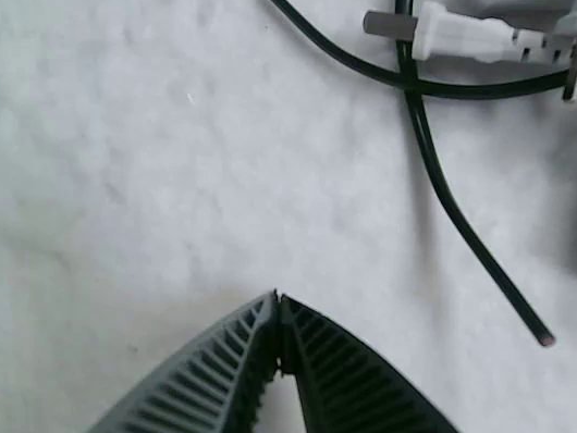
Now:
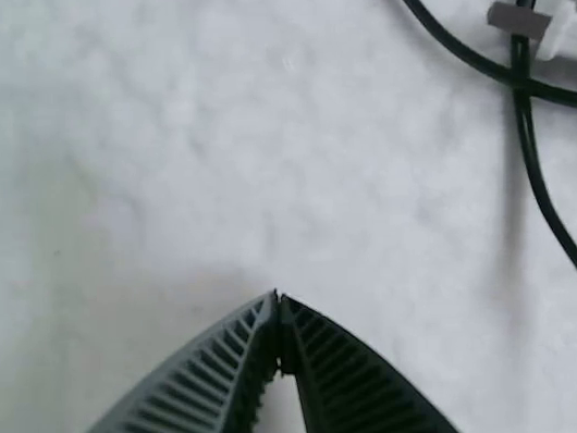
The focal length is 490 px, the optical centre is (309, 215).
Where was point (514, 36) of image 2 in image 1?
[398, 41]
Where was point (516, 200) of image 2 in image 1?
[423, 197]
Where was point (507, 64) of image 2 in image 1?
[396, 68]
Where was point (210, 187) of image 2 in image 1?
[134, 227]
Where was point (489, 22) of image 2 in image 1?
[366, 31]
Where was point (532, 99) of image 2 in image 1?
[424, 97]
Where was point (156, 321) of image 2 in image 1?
[99, 366]
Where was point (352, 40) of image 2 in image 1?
[250, 65]
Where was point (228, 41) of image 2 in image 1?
[133, 83]
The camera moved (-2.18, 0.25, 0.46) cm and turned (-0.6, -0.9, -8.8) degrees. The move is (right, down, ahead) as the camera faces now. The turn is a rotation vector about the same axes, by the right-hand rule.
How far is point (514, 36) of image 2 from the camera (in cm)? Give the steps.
Match in image 1: (398, 41)
Lens distortion: small
Corrected for the turn = (398, 41) rotated by (0.6, 0.9, 8.8) degrees = (432, 51)
Shift in x = 432 − 514 = -82 px
Pixels from centre = 432 − 309 = 123 px
Depth = (focal length × move right − pixels from centre × move ahead) ÷ shift = (490 × (-2.18) − 123 × 0.46) ÷ (-82) = (-1068.2 − 56.58) ÷ (-82) = -1124.78 ÷ (-82) = 13.7 cm
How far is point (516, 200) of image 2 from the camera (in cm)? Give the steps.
Match in image 1: (423, 197)
Lens distortion: small
Corrected for the turn = (423, 197) rotated by (0.6, 0.9, 8.8) degrees = (433, 210)
Shift in x = 433 − 516 = -83 px
Pixels from centre = 433 − 309 = 124 px
Depth = (focal length × move right − pixels from centre × move ahead) ÷ shift = (490 × (-2.18) − 124 × 0.46) ÷ (-83) = (-1068.2 − 57.04) ÷ (-83) = -1125.24 ÷ (-83) = 13.6 cm
